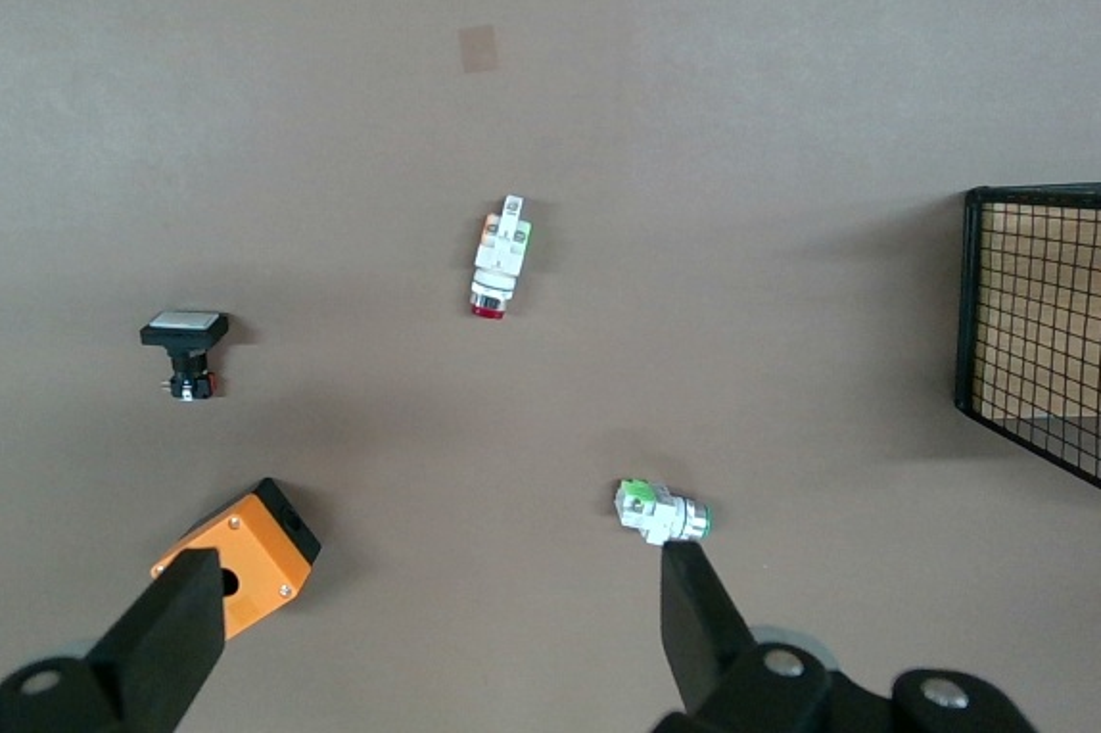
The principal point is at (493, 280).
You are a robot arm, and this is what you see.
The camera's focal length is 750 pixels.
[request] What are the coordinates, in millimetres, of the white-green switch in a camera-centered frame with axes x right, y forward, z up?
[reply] [115, 506, -156]
